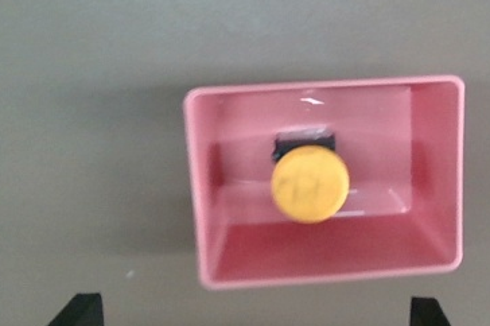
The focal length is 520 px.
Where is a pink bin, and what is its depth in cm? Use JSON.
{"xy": [397, 125], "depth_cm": 34.5}
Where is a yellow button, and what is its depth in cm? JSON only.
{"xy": [311, 178], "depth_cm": 26.0}
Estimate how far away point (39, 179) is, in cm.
33.4
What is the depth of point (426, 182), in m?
0.328
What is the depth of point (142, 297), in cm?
35.2
